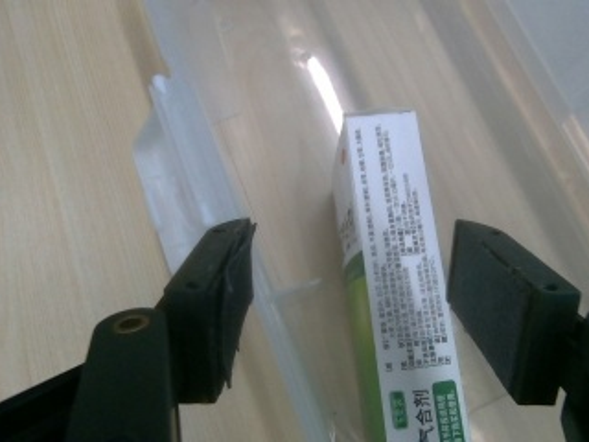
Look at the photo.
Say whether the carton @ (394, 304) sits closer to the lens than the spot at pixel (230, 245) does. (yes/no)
No

